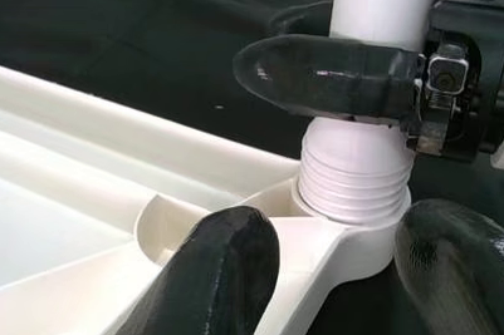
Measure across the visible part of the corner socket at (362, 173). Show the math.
Real size ≈ 4.6 cm
Edges: (301, 166), (407, 179)
Apparent size = sqrt((407 - 301)^2 + (179 - 166)^2) = 107 px
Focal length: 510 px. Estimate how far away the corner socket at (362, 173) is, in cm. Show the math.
Depth = focal length * real size / apparent size = 510 * 4.6 / 107 = 21.9 cm
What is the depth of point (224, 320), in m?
0.065
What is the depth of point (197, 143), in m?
0.256
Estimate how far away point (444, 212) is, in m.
0.088
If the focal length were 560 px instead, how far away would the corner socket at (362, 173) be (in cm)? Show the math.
Depth = focal length * real size / apparent size = 560 * 4.6 / 107 = 24.1 cm
